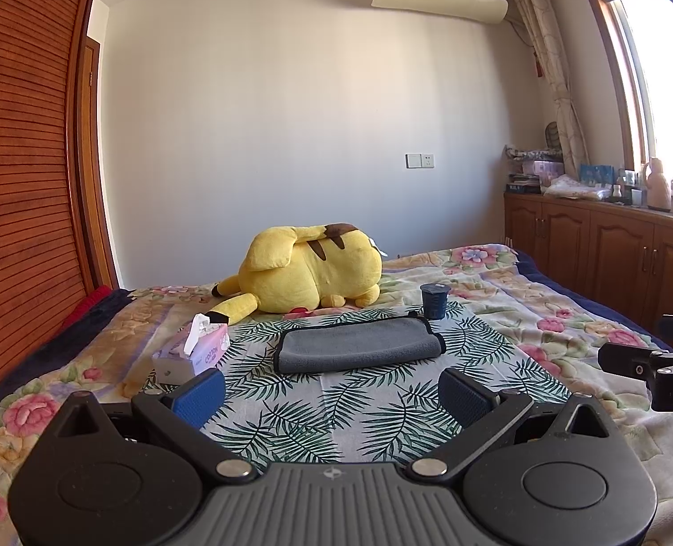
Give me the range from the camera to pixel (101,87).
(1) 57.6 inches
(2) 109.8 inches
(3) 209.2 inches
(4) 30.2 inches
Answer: (1)
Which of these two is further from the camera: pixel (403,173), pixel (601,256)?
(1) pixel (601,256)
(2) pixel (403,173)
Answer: (2)
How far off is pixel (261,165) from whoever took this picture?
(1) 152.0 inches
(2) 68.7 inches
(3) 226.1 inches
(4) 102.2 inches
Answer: (2)
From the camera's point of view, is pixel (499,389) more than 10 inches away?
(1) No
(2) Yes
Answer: (2)
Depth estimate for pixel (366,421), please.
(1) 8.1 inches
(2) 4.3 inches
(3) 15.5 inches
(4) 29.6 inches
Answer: (3)
